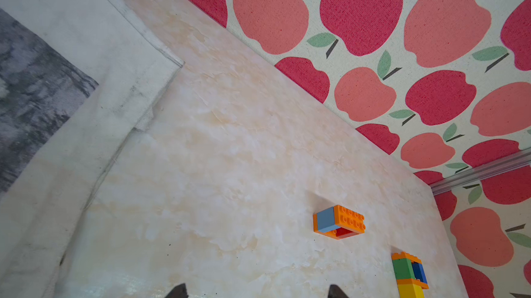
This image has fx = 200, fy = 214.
[INFO] jaw tip to the smooth light-blue block near (x=327, y=225) distance (cm): 28.3
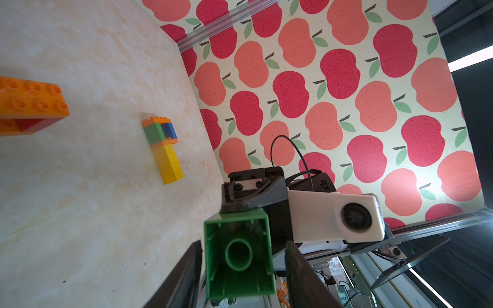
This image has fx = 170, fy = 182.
[INFO] jaw tip to the green brick near (x=154, y=134) distance (cm): 34.5
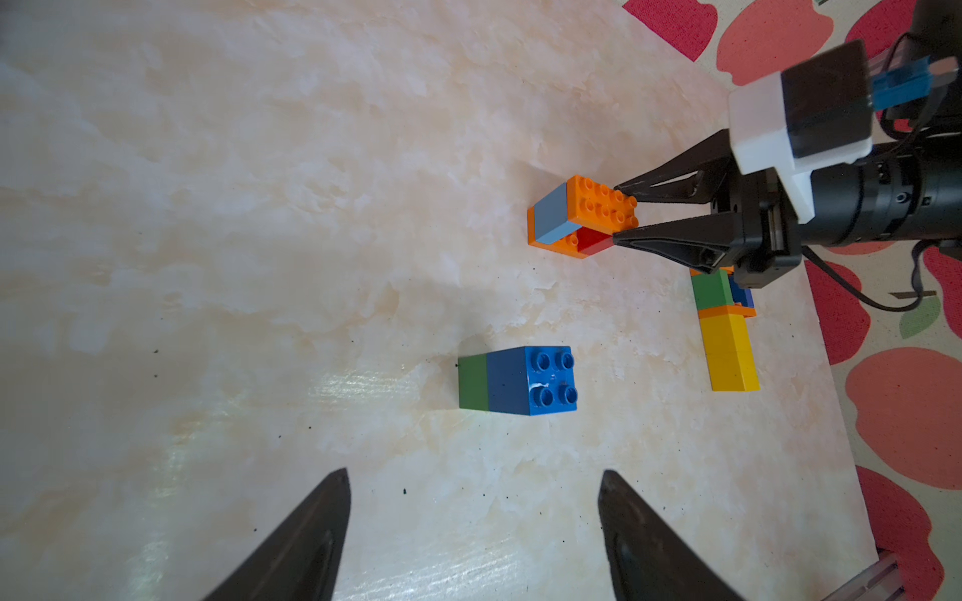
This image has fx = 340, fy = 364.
[INFO] jaw tip to the green brick near (x=472, y=366) distance (cm): 12.1
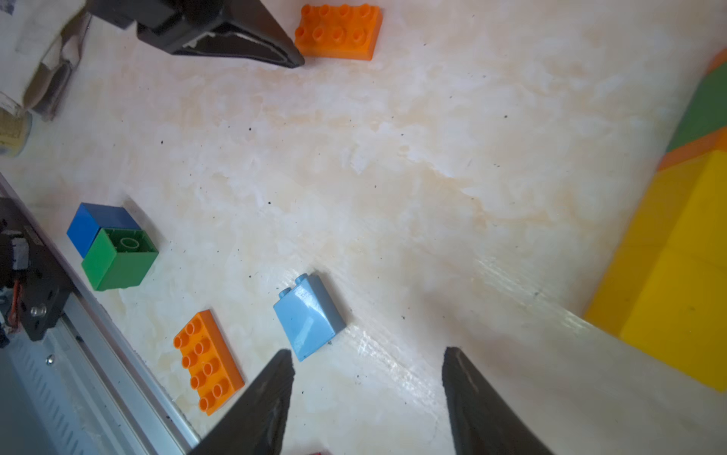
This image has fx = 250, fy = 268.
[INFO] jaw tip to the top orange brick near (x=337, y=32) distance (cm): 19.9
